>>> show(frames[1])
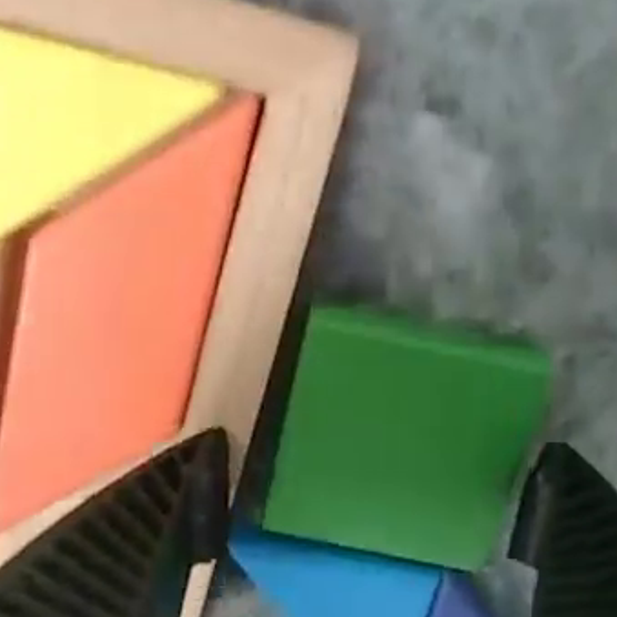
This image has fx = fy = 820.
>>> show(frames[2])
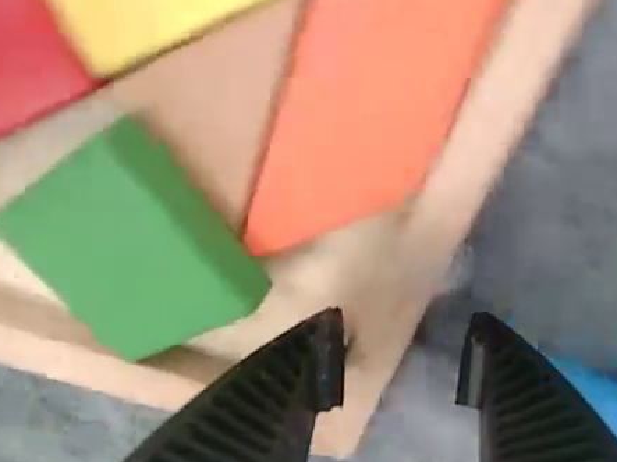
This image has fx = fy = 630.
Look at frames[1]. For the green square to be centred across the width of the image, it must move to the left.
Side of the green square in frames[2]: left.
